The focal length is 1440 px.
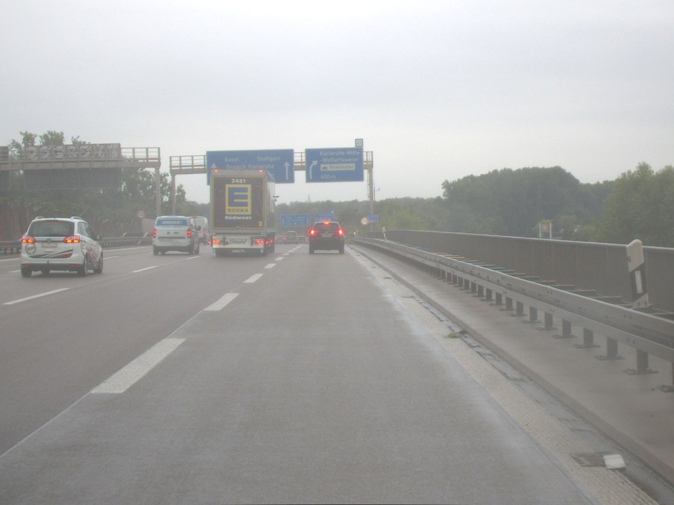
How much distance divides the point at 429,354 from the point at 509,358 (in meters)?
1.62

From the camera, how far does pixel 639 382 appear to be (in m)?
12.5

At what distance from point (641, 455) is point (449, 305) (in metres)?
15.7

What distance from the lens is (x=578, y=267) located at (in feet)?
73.3

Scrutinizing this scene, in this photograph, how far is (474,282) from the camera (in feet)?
99.0

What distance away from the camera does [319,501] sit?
806 centimetres

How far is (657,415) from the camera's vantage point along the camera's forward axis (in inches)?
447

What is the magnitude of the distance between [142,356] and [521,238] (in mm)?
13773

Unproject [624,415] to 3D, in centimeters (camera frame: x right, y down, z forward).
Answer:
(215, 121, 1083)

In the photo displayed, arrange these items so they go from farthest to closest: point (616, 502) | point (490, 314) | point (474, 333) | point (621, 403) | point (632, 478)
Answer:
point (490, 314), point (474, 333), point (621, 403), point (632, 478), point (616, 502)

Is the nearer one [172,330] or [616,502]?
[616,502]

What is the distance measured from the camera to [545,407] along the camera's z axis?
1192 cm

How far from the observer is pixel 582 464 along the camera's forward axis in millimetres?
9224

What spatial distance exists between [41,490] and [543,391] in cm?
565

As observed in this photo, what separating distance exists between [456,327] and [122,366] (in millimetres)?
6708

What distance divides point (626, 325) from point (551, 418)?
1386 millimetres

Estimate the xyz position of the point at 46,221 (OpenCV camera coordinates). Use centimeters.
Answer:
(-767, -81, 3819)

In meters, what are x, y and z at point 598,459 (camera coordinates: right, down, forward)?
(1.69, 1.33, 9.32)

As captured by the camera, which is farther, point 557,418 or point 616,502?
point 557,418

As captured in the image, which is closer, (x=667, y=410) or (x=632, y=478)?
(x=632, y=478)

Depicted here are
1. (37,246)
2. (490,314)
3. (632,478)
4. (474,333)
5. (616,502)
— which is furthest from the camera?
(37,246)

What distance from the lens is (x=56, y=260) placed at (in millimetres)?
38260

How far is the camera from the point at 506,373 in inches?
571
